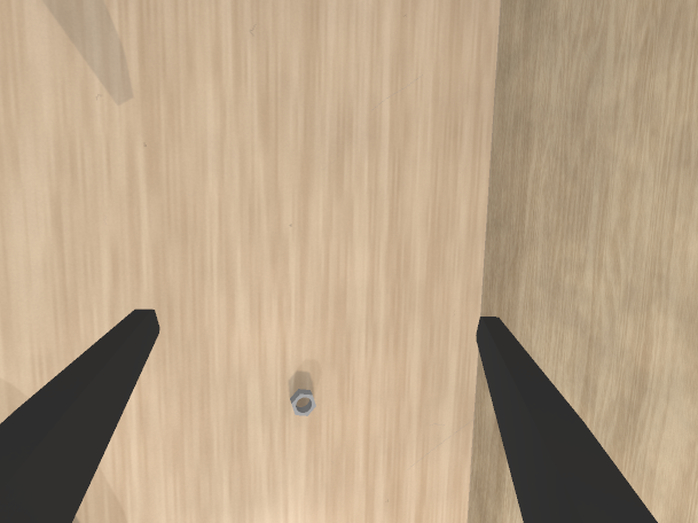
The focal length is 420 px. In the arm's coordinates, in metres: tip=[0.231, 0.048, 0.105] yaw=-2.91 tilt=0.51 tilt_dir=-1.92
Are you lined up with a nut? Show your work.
Nut: at (306, 408)
Spot straight below the gripper: (291, 284)
Gap right in the picture: about 0.006 m
Gap up in the picture: about -0.056 m
Picture right, in the arm's axes = (cos(yaw), sin(yaw)) = (cos(-2.91), sin(-2.91)) = (-0.973, -0.230)
Picture up, in the arm's axes = (-sin(yaw), cos(yaw)) = (0.230, -0.973)
Move = gap right * picture right + gap up * picture up = 0.006 * (-0.973, -0.230) + (-0.056) * (0.230, -0.973) = (-0.019, 0.053) m
New position = tip + move = (0.231, 0.048) + (-0.019, 0.053) = (0.212, 0.101) m
Length of the move = sqrt((-0.019)^2 + 0.053^2) = 0.056 m
Lined up (within 0.02 m)? 0.056 >= 0.02, so no
